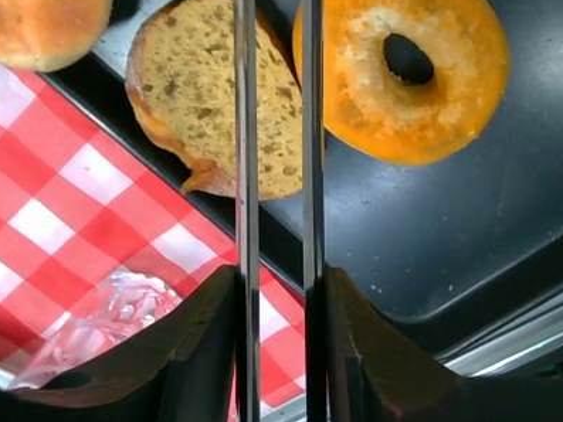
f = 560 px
- is the camera less than 200 millimetres away from the spot at 443,279
(Y/N)
- N
- Could you check which is nearer to the camera, the spot at 376,237 or the spot at 410,384?
- The spot at 410,384
- Tell me the distance from the viewpoint to the spot at 487,169. (Unit: millimeters) Roughly is fine. Write numbers in words.
- Two hundred eighty-four millimetres
- The spot at 555,310 is how far from the camera, in millimeters? Roughly is fine. Write numbers in words.
- Three hundred thirty-five millimetres
- How long would a straight line from the spot at 173,102 to the spot at 555,310 be, in millimeters? Roughly is fine. Write numbers in words.
- Two hundred fifty-seven millimetres
- What's the distance from my viewpoint to the spot at 173,102, in millimeters? Roughly is fine. Write numbers in words.
- Two hundred fifty-three millimetres
- From this vantage point, how far off is the spot at 505,203, in millimeters? Roughly is fine. Write numbers in words.
- Two hundred ninety-two millimetres
- I'm wondering how far the spot at 443,279 is from the spot at 410,384. (Unit: millimeters) Roughly is fine. Write numbers in words.
- Two hundred sixty-three millimetres
